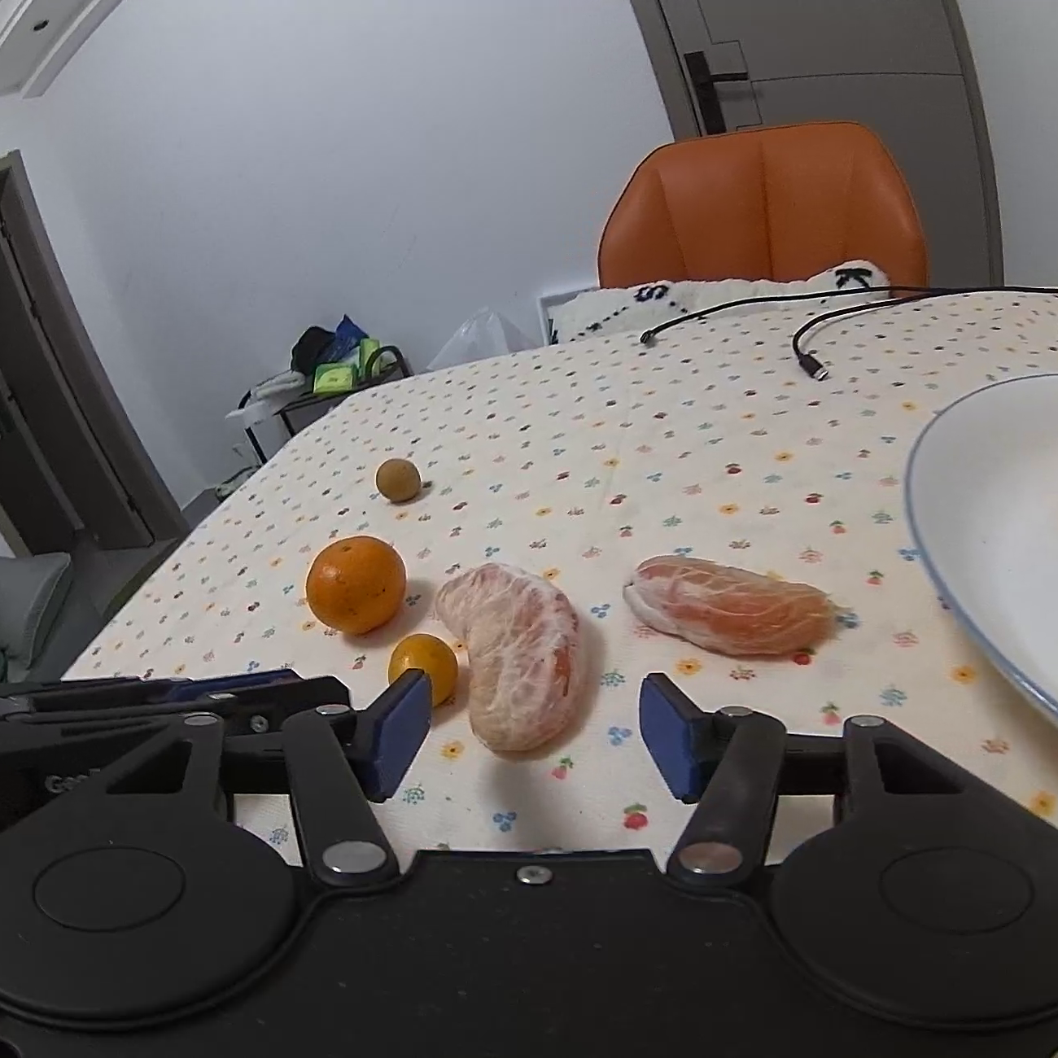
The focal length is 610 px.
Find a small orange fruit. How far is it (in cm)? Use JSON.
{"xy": [356, 582], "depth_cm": 23.6}
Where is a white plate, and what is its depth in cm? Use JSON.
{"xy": [1038, 556], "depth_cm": 16.0}
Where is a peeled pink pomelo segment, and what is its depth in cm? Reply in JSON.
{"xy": [518, 626], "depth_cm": 20.1}
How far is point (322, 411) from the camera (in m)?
1.91
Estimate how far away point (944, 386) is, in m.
0.27
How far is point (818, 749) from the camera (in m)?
0.09
